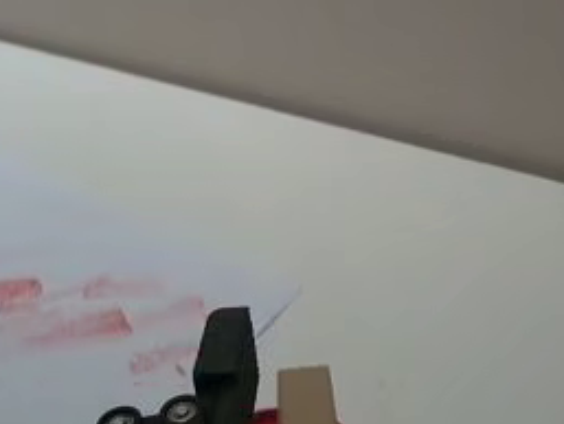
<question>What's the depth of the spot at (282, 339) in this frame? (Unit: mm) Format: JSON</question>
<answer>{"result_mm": 383}</answer>
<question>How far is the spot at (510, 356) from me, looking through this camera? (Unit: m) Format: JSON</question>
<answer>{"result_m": 0.373}</answer>
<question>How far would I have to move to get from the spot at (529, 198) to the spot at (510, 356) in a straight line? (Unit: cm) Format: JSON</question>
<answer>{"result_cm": 10.9}</answer>
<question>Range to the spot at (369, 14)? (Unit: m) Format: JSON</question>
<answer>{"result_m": 0.482}</answer>
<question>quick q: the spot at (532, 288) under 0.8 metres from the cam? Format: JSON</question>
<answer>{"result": true}</answer>
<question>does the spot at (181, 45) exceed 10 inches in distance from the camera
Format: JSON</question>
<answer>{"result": true}</answer>
